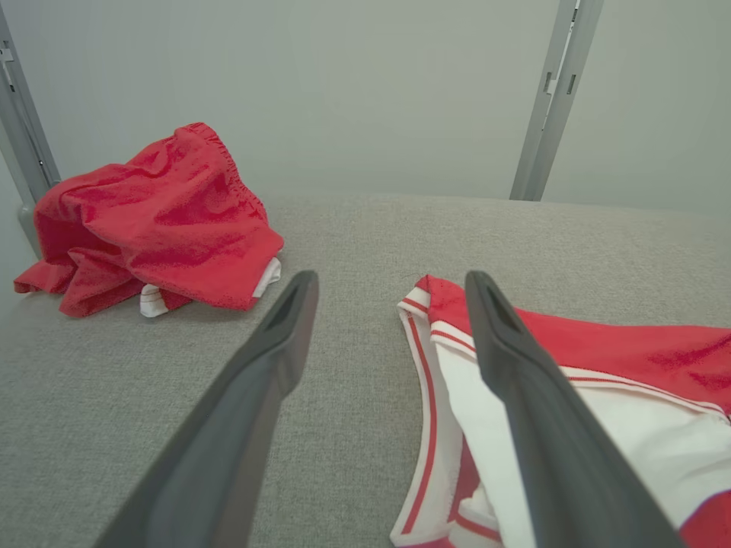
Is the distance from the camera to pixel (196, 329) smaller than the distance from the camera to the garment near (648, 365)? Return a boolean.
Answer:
False
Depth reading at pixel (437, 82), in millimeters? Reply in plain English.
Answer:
Around 664 mm.
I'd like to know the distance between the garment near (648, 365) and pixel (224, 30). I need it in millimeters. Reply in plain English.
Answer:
Approximately 745 mm.
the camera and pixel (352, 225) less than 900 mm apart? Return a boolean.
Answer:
True
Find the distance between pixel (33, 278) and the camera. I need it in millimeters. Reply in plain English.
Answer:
Approximately 305 mm.
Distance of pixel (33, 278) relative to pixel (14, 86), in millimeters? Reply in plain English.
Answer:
About 579 mm apart.
